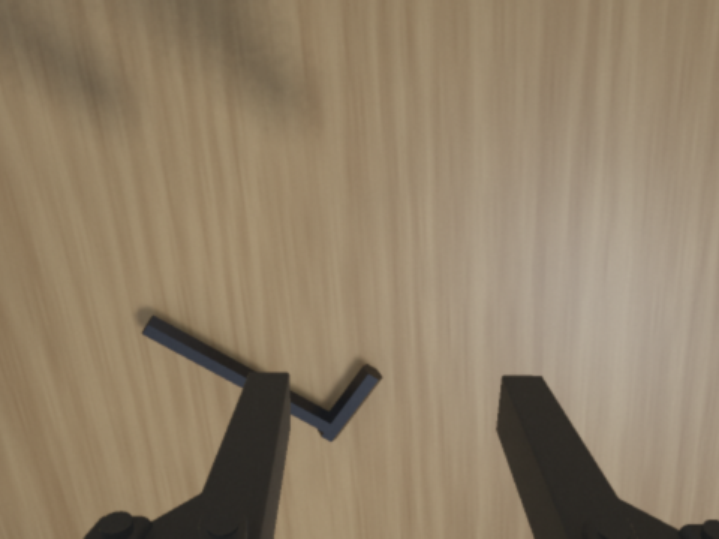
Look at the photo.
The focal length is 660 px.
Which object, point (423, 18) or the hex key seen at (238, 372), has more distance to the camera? The hex key seen at (238, 372), I'd say.
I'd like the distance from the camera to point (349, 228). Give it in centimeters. About 23.7 centimeters from the camera.
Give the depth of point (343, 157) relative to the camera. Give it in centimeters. It's about 22.7 centimeters away.
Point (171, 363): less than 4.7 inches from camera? No
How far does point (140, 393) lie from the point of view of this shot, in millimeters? 258 millimeters, roughly.
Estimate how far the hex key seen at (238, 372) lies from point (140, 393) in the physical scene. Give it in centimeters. Straight line: 4.3 centimeters.
